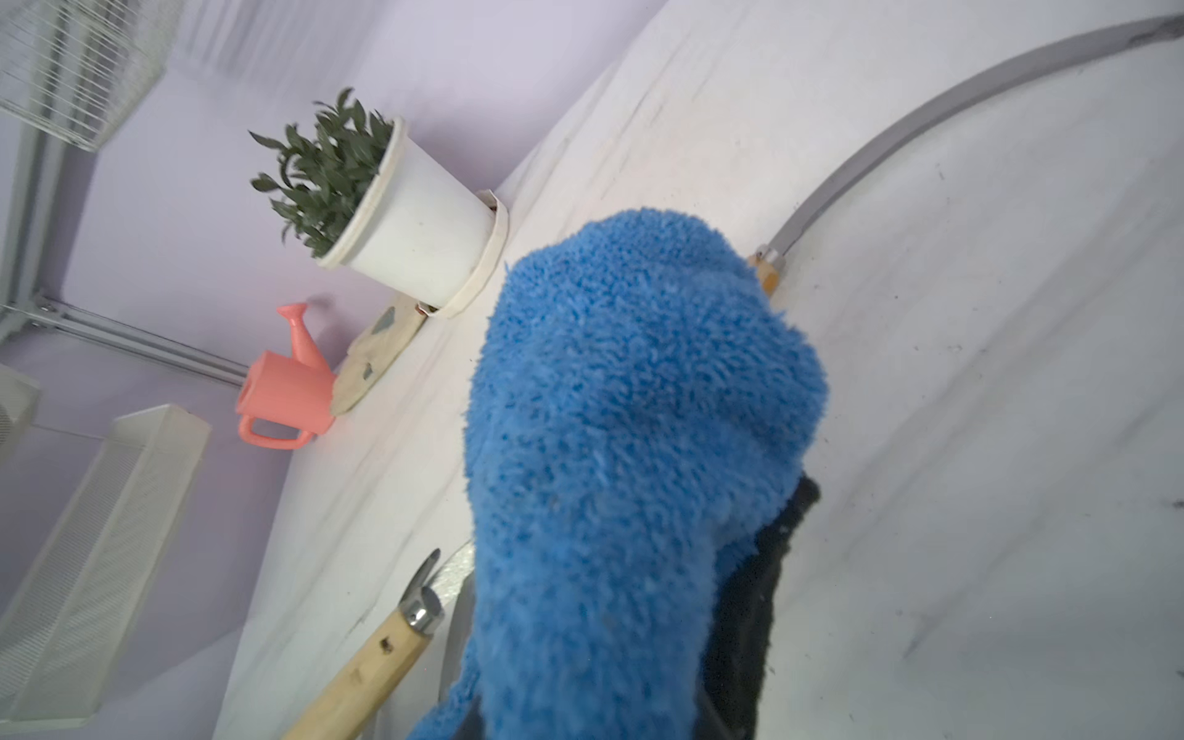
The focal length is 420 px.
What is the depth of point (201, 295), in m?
0.66
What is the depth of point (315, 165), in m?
0.40
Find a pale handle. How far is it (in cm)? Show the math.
Location: (335, 718)
Edges: (338, 673), (377, 707)
Apparent span = √((377 - 338)² + (707 - 673)²) = 52 px
Physical span ≈ 2.1 cm
Depth = focal length · physical span / apparent span = 420 · 2.1 / 52 = 17.0 cm
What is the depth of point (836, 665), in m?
0.16
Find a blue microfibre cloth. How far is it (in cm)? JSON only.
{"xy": [647, 402], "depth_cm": 6.0}
